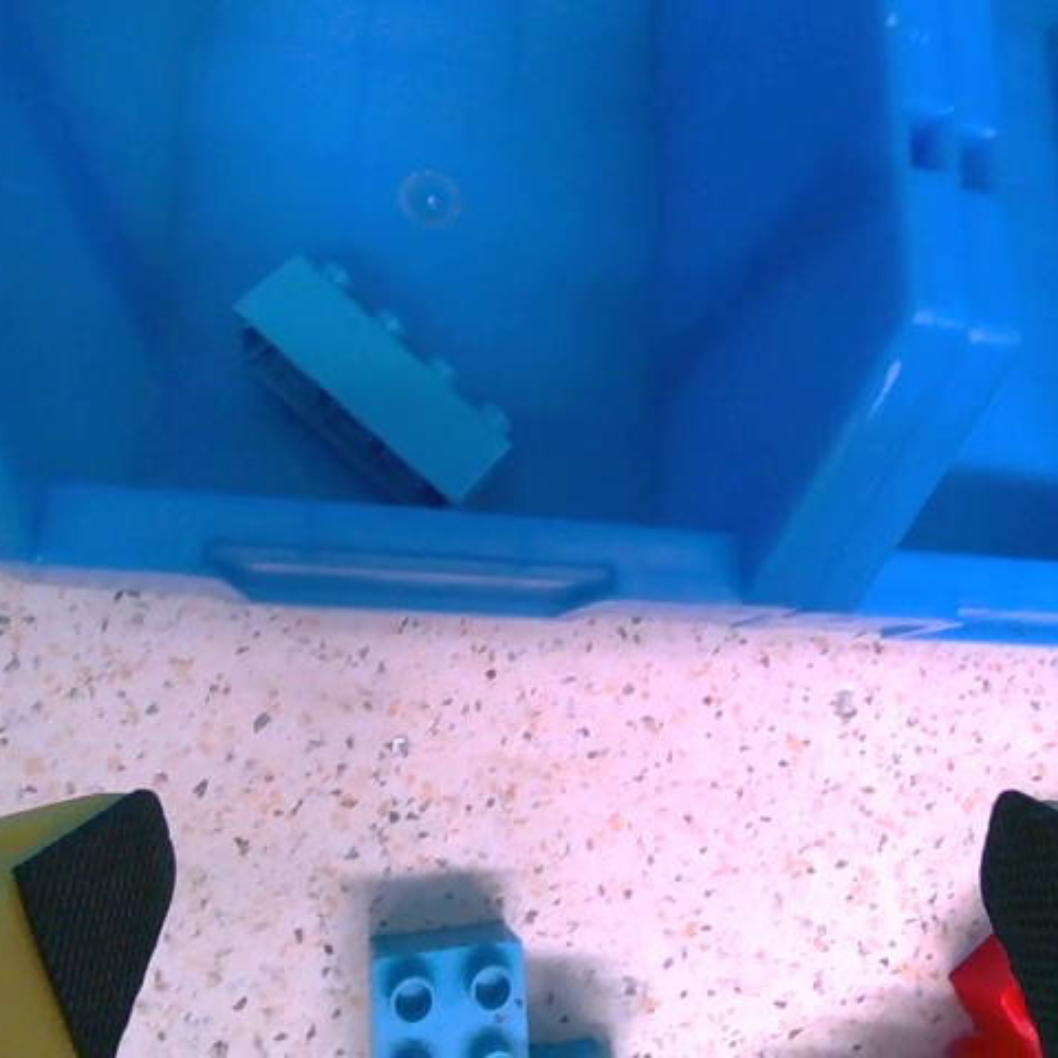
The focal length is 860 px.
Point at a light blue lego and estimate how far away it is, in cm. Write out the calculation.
Location: (333, 358)
Edges: (261, 285), (477, 486)
Size in pixels = √((477 - 261)² + (486 - 285)²) = 295 px
Real size ≈ 6.3 cm
Distance from the camera = focal length × real size / size in pixels = 860 × 6.3 / 295 = 18.4 cm
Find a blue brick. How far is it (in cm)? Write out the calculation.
Location: (446, 986)
Edges: (374, 994), (523, 990)
Size in pixels = √((523 - 374)² + (994 - 990)²) = 149 px
Real size ≈ 3.1 cm
Distance from the camera = focal length × real size / size in pixels = 860 × 3.1 / 149 = 17.9 cm
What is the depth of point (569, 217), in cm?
24.0
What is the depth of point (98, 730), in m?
0.187
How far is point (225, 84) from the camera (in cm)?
22.4
